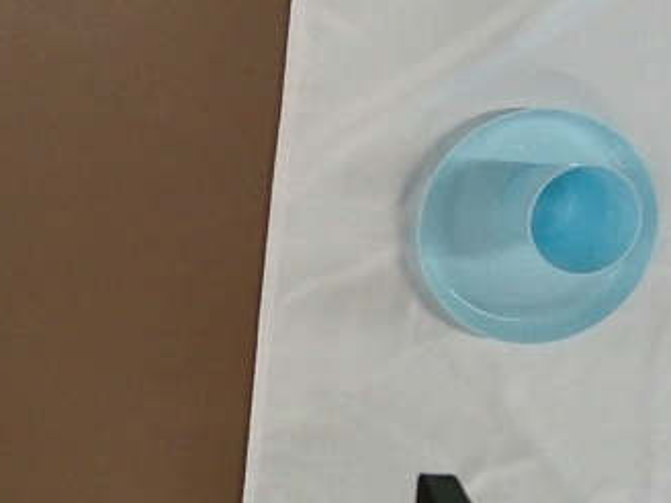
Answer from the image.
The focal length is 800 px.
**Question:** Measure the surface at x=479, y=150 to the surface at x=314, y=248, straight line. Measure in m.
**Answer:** 0.146 m.

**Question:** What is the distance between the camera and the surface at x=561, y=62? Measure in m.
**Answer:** 0.615 m.

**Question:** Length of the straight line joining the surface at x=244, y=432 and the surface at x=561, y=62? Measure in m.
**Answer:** 0.383 m.

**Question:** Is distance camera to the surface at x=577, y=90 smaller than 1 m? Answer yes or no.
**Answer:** Yes.

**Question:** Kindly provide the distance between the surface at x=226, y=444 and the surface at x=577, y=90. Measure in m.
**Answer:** 0.394 m.

